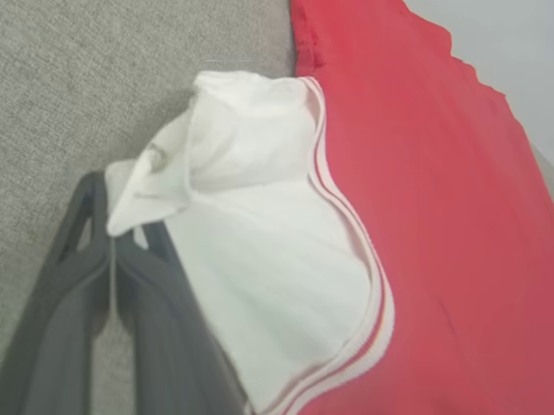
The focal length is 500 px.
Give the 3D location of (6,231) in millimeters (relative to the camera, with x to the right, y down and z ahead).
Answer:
(-83, 9, 141)

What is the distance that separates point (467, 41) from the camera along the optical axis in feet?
2.657

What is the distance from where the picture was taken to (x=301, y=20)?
29.6 cm

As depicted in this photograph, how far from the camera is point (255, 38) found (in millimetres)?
263

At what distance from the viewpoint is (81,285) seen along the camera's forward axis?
7.1cm

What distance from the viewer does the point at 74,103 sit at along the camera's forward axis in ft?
0.549

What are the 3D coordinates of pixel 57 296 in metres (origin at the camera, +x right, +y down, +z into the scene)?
(-0.031, 0.014, 0.068)

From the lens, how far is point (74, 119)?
0.543 feet

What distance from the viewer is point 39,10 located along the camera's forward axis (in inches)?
6.52

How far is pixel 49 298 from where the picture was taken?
68 millimetres

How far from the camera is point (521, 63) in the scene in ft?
2.766
